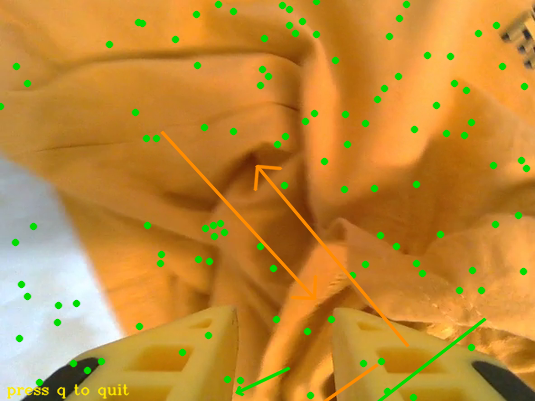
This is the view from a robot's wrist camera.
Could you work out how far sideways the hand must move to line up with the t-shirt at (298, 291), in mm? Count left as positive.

-5

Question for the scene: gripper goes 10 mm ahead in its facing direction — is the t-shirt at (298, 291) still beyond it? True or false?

True

